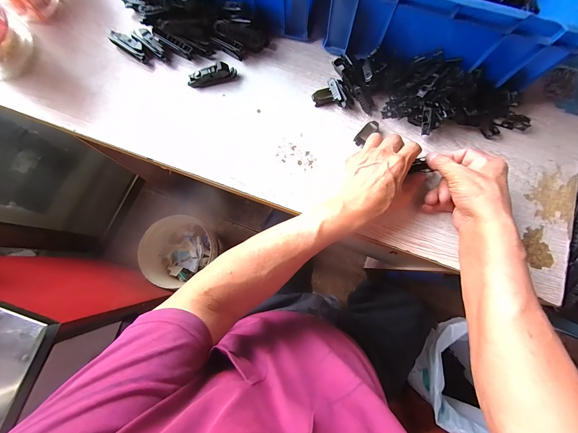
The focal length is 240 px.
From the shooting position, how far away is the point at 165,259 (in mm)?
1014

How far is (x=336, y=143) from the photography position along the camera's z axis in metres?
0.386

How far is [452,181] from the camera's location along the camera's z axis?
31.1 centimetres

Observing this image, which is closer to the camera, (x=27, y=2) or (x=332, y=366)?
(x=332, y=366)

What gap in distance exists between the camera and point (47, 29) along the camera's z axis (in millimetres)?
419

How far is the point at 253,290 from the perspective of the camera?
0.305m

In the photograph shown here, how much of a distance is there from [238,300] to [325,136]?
28.0 cm

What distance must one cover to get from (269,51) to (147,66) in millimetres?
208

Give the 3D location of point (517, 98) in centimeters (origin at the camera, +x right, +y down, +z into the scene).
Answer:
(35.2, -18.2, 37.4)

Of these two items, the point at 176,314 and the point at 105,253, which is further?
the point at 105,253

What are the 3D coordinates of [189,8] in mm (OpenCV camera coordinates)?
(-157, -327, 382)

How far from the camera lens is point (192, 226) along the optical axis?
1.030 meters

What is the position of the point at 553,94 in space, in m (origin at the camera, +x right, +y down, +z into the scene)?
(0.448, -0.208, 0.412)

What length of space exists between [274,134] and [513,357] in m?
0.394

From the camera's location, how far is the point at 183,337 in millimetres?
242

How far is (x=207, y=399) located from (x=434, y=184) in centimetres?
39.4

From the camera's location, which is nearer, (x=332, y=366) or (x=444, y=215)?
(x=332, y=366)

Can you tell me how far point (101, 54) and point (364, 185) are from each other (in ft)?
1.613

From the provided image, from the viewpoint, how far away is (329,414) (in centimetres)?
24.3

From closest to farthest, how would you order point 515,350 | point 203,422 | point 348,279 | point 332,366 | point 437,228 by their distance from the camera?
point 203,422, point 515,350, point 332,366, point 437,228, point 348,279

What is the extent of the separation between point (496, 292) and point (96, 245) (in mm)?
1369

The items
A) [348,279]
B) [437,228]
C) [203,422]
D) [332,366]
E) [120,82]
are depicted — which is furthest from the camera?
[348,279]

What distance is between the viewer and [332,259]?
1127mm
